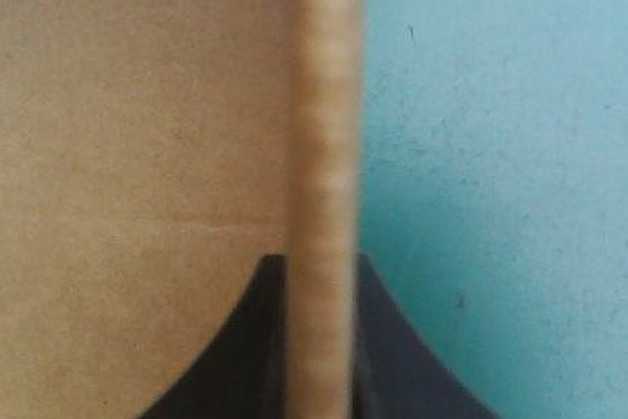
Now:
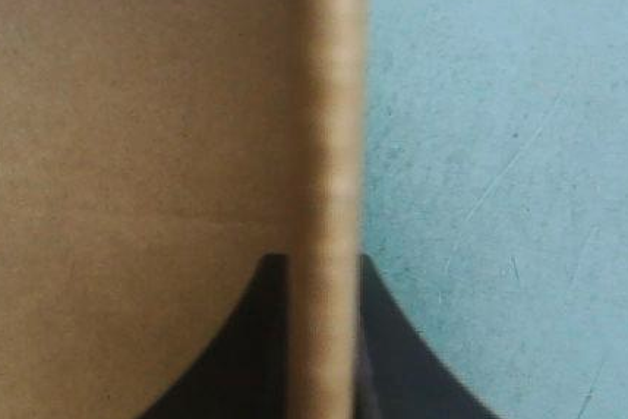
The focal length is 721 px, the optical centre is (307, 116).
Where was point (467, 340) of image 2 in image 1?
hidden
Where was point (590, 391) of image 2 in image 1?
hidden
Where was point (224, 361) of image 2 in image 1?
on the gripper
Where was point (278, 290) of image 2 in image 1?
on the gripper
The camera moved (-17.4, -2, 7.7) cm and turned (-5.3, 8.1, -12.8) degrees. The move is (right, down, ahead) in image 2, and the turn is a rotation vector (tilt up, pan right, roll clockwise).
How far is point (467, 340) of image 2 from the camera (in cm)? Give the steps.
Match in image 1: hidden, so can't triangulate
Estimated depth ≈ 29.2 cm
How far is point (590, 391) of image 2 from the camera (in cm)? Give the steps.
Match in image 1: hidden, so can't triangulate
Estimated depth ≈ 28.7 cm
